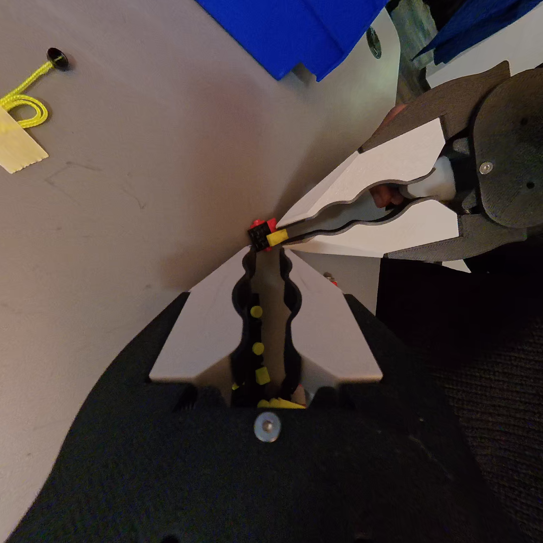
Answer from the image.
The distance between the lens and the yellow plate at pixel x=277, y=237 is 15.4 cm.
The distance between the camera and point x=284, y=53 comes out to 15.8 cm.
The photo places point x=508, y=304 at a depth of 22.1 cm.
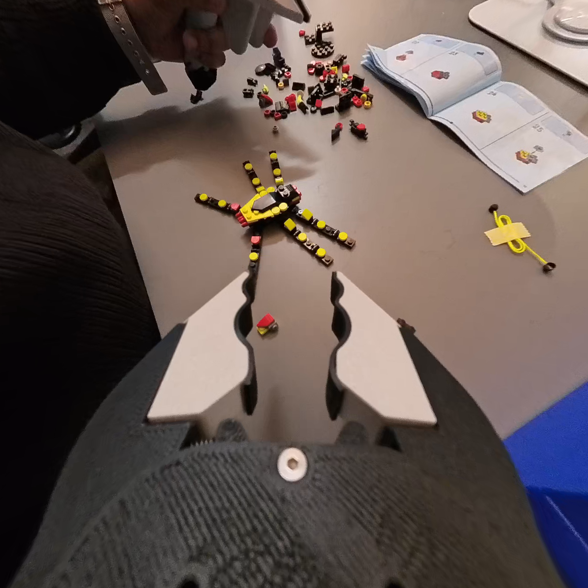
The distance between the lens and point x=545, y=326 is 19.0 cm.
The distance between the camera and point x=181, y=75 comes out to 36.3 cm.
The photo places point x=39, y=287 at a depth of 14.2 cm.
